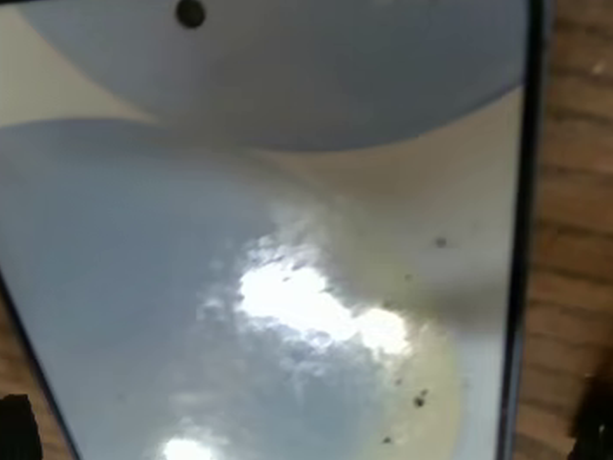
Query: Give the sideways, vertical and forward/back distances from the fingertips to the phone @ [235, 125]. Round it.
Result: Left: 1 cm; up: 5 cm; forward: 0 cm.
